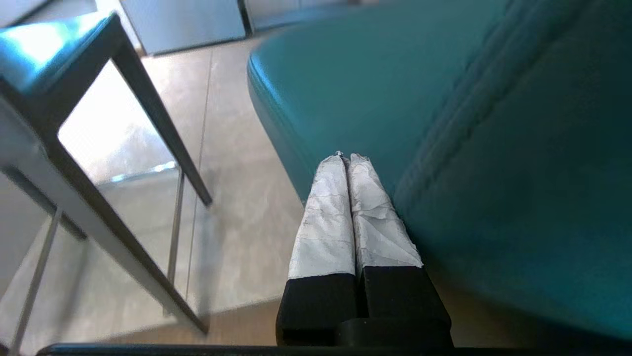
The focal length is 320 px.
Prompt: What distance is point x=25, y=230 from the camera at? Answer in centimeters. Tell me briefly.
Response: Around 101.1 cm.

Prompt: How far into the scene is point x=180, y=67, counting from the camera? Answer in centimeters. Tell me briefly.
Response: 189.5 cm.

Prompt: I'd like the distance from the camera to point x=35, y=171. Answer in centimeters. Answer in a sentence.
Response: I'd estimate 39.5 cm.

